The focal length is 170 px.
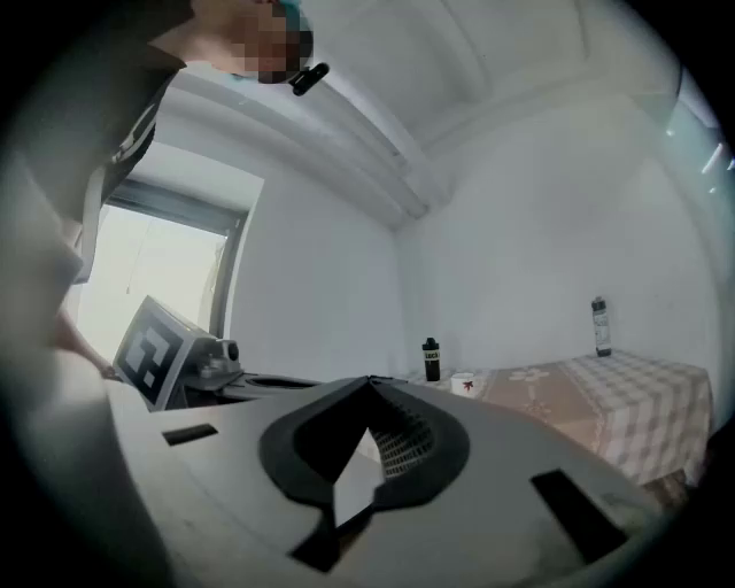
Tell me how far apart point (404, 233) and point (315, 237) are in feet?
2.619

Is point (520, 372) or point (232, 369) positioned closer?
point (232, 369)

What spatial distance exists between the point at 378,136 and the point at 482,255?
1.615 meters

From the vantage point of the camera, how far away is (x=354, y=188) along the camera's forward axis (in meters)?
1.062

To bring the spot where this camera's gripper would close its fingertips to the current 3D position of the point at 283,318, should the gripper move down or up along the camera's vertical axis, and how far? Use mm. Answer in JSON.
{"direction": "down", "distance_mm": 57}

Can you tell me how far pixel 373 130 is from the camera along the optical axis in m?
1.393

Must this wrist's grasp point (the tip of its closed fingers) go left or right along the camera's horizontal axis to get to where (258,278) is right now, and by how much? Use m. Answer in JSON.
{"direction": "left", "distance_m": 0.414}

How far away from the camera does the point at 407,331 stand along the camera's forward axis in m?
1.204

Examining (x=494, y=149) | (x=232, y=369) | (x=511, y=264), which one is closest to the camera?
(x=232, y=369)

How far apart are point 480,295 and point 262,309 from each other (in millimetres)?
1105

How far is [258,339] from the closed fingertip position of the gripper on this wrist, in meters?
0.602

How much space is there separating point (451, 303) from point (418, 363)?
0.456 m

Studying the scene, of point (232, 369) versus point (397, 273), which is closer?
point (232, 369)

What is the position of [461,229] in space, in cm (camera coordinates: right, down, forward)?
(62.7, -41.6, 105.0)

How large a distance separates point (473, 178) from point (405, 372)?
1.475m

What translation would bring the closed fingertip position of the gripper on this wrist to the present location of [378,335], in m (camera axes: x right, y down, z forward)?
(0.068, 0.217, 0.903)

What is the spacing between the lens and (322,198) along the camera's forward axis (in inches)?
37.14

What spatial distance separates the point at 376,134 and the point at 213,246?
71.18 inches

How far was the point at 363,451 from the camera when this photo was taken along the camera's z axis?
0.342 m

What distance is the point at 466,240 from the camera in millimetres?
1015

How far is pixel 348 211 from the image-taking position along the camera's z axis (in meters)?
1.086

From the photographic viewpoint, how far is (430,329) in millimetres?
1093

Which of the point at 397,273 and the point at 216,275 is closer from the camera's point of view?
the point at 216,275

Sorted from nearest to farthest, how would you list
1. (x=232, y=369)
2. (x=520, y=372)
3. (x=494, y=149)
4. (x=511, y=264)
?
(x=232, y=369), (x=520, y=372), (x=511, y=264), (x=494, y=149)

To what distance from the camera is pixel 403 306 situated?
4.146ft

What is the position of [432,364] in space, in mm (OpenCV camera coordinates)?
(321, 370, 798)

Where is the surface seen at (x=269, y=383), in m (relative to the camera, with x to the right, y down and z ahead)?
(-0.105, 0.098, 0.156)
